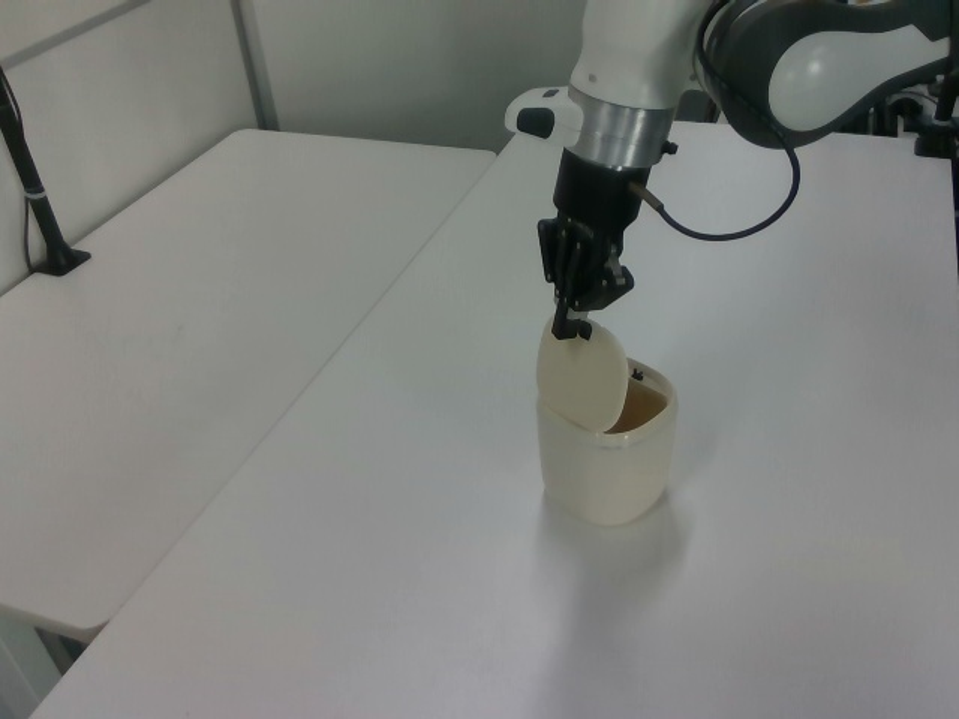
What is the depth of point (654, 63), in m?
0.674
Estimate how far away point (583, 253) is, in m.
0.779
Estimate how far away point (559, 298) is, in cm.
83.7
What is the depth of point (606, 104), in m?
0.692
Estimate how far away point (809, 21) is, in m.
0.597
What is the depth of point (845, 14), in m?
0.602
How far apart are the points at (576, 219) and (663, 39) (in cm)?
15.7
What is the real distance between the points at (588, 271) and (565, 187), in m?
0.077
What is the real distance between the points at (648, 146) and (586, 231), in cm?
9.6
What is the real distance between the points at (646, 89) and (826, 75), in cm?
13.3
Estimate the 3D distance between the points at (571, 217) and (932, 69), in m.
0.280
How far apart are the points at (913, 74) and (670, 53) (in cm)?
16.6
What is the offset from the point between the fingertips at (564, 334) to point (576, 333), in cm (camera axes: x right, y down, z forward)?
1.0, -0.1, -1.5
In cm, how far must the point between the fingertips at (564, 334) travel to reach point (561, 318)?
2.6
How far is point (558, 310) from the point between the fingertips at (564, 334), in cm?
2.9
